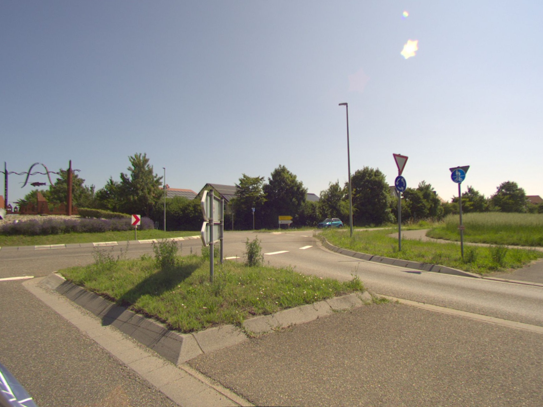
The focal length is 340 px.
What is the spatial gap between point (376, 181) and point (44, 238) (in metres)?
53.7

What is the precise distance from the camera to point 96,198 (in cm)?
5222

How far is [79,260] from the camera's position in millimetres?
9630

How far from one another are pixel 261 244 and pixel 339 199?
50333mm

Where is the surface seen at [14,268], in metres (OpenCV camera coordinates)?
(-6.38, 1.57, 8.32)

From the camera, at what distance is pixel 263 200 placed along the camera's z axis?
151ft

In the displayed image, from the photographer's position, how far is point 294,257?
11.5 metres

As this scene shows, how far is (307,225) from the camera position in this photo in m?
51.7

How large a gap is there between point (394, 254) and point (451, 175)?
2952 millimetres

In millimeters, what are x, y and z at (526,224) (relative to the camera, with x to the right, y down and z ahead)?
(14147, 1143, 19027)

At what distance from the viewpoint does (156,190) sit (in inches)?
1896

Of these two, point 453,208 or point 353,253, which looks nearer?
point 353,253

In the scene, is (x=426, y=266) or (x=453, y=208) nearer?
(x=426, y=266)

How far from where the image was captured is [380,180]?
60.4 metres

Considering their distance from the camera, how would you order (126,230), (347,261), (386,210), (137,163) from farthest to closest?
1. (386,210)
2. (137,163)
3. (126,230)
4. (347,261)

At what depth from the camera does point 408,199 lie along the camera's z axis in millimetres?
71153

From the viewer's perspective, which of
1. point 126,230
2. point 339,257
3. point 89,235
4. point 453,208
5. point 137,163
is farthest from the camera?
point 453,208

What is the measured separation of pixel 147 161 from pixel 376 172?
3998 centimetres

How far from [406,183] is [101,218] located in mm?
18060

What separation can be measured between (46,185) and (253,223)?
94.1 feet

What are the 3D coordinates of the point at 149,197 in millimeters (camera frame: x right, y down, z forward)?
(-16760, -846, 46270)

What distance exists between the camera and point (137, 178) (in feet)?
153

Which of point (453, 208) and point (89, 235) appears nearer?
point (89, 235)
